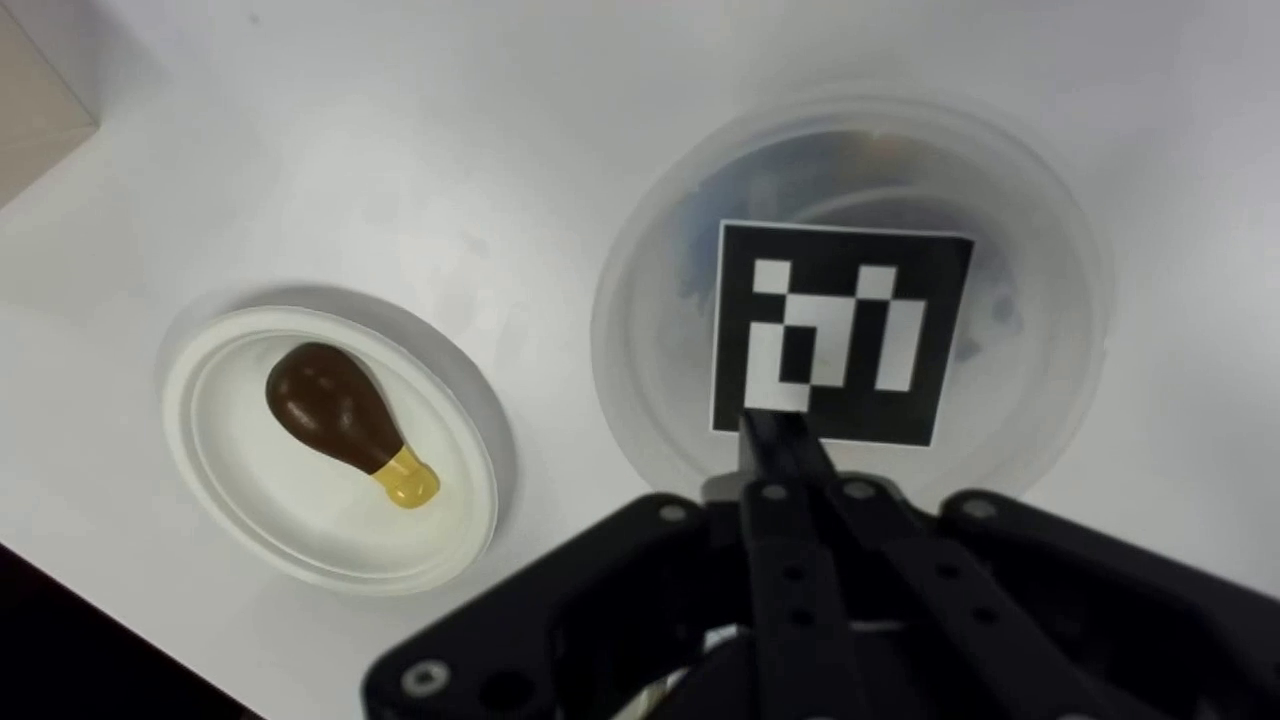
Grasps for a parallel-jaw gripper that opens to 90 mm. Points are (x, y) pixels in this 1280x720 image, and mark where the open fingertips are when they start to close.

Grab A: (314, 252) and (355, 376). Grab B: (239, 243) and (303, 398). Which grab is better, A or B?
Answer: A

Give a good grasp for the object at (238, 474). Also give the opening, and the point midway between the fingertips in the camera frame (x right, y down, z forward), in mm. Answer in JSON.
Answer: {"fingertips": [[289, 273], [321, 348]], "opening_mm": 33, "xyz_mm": [-136, -21, 295]}

